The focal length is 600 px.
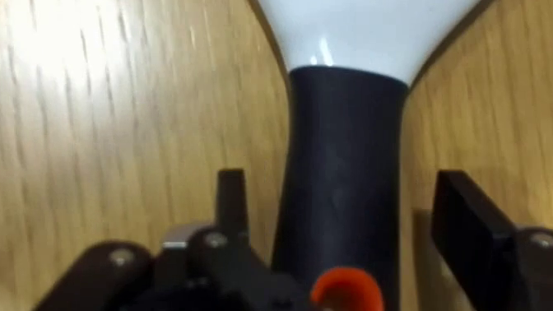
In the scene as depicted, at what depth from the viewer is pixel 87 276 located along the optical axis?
0.354 feet

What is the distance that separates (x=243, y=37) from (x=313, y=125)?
42mm

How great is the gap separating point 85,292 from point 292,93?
9.4cm

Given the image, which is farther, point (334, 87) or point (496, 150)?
point (496, 150)

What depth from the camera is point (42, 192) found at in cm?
17.2

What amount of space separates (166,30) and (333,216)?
0.08m

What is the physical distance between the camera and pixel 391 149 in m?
0.17

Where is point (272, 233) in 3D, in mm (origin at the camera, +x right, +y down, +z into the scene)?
(-1, 24, 187)

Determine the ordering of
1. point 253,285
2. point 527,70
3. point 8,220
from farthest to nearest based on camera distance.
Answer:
point 527,70 → point 8,220 → point 253,285

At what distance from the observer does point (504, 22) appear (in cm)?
21.3

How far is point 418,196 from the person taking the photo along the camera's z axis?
0.20 meters

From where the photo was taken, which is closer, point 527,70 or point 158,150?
point 158,150

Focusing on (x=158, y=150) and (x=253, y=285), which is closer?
(x=253, y=285)

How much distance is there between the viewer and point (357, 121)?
168 millimetres

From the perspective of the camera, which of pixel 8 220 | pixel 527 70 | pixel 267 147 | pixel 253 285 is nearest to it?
pixel 253 285

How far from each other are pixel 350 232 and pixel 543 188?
0.09 metres

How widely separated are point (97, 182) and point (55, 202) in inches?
0.53

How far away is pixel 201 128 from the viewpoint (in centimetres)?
18.5

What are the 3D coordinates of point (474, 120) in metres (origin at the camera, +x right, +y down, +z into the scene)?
(0.065, -0.012, 0.206)

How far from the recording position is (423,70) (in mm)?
205

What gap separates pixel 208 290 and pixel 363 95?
0.08m

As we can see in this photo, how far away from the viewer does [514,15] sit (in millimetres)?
214

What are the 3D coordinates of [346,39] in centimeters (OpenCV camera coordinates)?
(2.0, -3.4, 17.7)
